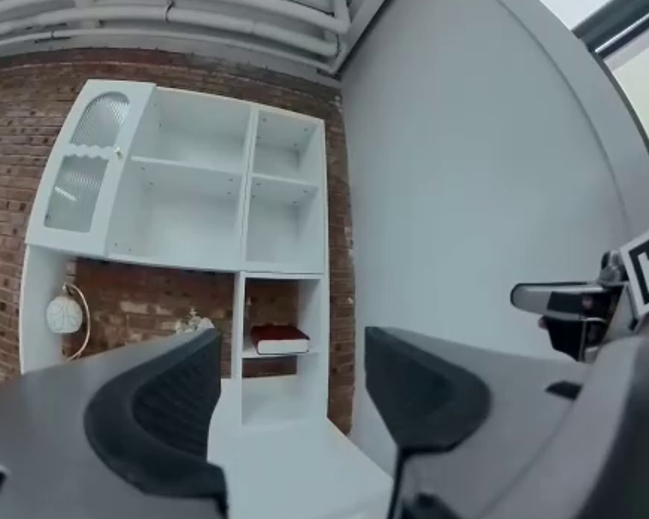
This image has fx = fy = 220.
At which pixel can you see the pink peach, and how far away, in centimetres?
I don't see any pink peach in this image.
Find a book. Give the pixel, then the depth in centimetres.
(279, 340), 66.5 centimetres
